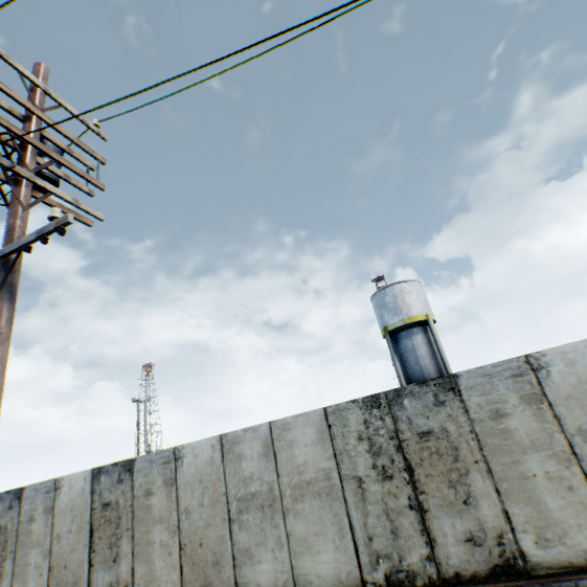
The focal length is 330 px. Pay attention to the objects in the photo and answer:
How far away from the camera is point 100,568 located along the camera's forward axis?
7.39 metres

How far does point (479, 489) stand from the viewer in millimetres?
5131

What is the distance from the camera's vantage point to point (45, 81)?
5875 mm

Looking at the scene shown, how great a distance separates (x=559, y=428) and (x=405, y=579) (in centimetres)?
338

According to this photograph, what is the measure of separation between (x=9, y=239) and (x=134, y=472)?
5.87 m

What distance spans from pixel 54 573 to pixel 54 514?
3.97 ft

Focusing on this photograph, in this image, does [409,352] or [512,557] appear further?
[409,352]

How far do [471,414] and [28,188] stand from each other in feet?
24.9

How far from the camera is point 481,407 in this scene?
5464 millimetres

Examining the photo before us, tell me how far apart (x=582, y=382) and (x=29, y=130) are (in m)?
9.34

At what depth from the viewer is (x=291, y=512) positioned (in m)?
6.17

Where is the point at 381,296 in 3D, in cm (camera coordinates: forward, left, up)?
(2497, -671, -28)

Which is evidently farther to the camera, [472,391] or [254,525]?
[254,525]

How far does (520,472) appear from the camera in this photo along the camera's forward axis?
4.99m

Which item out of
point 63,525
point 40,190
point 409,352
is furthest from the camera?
point 409,352

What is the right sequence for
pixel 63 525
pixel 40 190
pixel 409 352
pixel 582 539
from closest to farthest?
pixel 582 539 → pixel 40 190 → pixel 63 525 → pixel 409 352

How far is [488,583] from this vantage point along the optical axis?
473cm

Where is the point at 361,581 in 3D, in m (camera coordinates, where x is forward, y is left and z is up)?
(5.39, -1.13, -4.73)

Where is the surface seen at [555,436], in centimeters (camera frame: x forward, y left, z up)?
(495, -405, -222)

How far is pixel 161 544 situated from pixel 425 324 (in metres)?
20.8

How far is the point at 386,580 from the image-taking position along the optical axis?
5.25m

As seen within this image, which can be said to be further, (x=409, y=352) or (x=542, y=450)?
(x=409, y=352)

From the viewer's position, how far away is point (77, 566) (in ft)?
25.0
